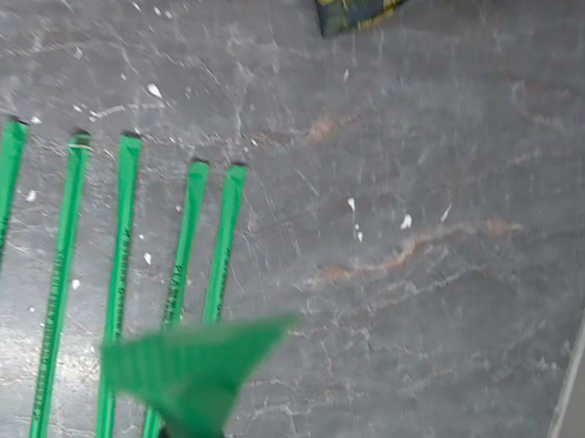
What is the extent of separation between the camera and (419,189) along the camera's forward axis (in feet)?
1.177

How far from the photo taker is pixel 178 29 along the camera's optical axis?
0.271 m

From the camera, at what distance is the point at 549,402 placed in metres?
0.452

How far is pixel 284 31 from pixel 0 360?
281mm

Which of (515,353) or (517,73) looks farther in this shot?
(515,353)

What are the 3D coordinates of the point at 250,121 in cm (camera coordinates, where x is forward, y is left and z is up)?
(30.0, 3.1, 6.3)

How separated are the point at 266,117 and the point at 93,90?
11.6 cm

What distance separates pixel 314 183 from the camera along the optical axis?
325 millimetres

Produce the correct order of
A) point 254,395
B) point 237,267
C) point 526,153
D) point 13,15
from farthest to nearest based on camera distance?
point 526,153 > point 254,395 > point 237,267 > point 13,15

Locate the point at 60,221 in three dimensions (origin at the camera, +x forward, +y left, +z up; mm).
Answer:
(262, 151, -2)

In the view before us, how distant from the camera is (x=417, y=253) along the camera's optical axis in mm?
369

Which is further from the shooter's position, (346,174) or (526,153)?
(526,153)

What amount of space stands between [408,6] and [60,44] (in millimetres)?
240

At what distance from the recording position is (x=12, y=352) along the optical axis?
26.6cm

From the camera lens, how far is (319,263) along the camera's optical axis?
1.112 ft

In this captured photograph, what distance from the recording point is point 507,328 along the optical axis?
16.47 inches

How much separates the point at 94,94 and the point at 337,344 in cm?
24.7

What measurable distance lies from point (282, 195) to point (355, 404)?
0.560ft

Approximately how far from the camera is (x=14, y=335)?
0.866 ft

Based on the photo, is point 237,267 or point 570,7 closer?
point 237,267

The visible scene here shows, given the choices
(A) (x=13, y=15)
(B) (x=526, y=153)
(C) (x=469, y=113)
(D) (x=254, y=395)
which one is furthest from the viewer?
(B) (x=526, y=153)

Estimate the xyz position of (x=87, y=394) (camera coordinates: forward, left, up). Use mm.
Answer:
(290, 143, -114)

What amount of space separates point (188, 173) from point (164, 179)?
1.7 centimetres
